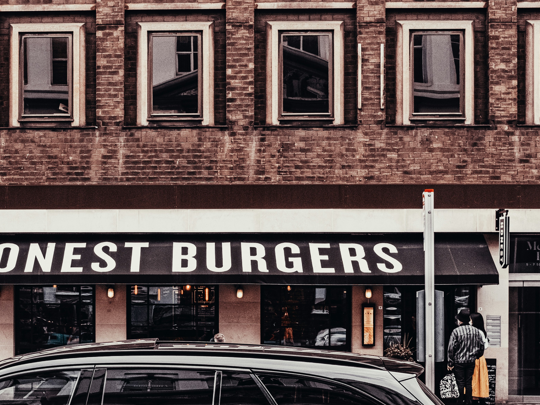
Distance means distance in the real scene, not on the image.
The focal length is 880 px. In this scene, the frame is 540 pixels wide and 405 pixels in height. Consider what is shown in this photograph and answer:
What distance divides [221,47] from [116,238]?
4329 millimetres

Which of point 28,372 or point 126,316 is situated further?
point 126,316

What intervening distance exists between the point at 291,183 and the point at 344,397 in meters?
11.6

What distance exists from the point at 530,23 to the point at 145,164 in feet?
26.5

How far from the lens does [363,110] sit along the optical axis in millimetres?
17503

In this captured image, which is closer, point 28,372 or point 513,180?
point 28,372

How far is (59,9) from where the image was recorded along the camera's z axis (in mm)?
17278

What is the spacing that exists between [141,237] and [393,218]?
194 inches

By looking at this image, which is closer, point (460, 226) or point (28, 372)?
point (28, 372)

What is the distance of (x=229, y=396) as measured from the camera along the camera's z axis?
5.73 meters

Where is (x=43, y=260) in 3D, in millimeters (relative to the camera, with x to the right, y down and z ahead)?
(-4296, 1095, 16374)

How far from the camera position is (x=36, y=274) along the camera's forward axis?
16038mm

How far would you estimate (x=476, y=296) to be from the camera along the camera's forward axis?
1763 centimetres

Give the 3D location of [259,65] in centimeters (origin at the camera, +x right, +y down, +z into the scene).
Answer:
(-22, -273, 1759)

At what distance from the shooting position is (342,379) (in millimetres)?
5856

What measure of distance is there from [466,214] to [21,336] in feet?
29.8

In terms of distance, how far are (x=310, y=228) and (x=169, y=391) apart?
37.9 ft

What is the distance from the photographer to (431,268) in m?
13.0

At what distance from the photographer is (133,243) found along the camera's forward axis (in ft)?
55.5

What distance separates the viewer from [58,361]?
577 cm

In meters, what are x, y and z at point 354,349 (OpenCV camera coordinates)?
(1.66, 2.90, 17.49)
